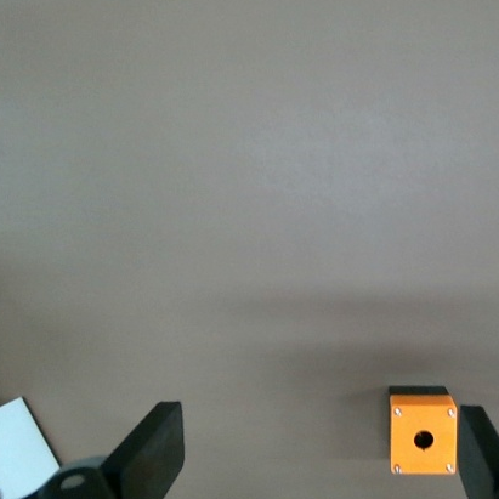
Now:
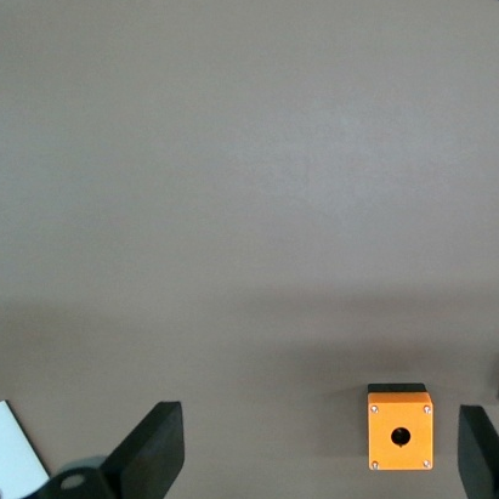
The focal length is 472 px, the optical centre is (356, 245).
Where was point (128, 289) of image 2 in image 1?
[147, 286]
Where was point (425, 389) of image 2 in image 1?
[447, 392]
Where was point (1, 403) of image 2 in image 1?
[18, 400]
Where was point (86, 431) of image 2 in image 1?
[103, 430]
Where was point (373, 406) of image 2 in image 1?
[396, 408]
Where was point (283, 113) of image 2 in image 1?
[308, 111]
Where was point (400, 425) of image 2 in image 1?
[423, 428]
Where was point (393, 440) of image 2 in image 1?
[416, 443]
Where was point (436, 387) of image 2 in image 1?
[458, 390]
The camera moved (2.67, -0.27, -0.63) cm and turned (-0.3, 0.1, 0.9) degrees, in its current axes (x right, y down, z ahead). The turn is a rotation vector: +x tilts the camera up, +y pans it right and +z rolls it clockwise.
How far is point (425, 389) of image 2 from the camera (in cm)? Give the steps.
In image 1: (447, 392)
Lens distortion: small
Without the rotation = (447, 392) rotated by (0.3, -0.1, -0.9) degrees = (448, 388)
Disparity in x = 448 − 425 = 23 px
Pixels from centre = 448 − 356 = 92 px
Depth = (focal length × move right − pixels from centre × move ahead) ÷ disparity = (472 × 2.67 − 92 × (-0.63)) ÷ 23 = (1260.24 − (-57.96)) ÷ 23 = 1318.2 ÷ 23 = 57.3 cm
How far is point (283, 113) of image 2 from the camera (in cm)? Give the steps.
In image 1: (308, 111)
Lens distortion: small
Without the rotation = (308, 111) rotated by (0.3, -0.1, -0.9) degrees = (305, 109)
Disparity in x = 305 − 283 = 22 px
Pixels from centre = 305 − 356 = -51 px
Depth = (focal length × move right − pixels from centre × move ahead) ÷ disparity = (472 × 2.67 − (-51) × (-0.63)) ÷ 22 = (1260.24 − 32.13) ÷ 22 = 1228.11 ÷ 22 = 55.8 cm
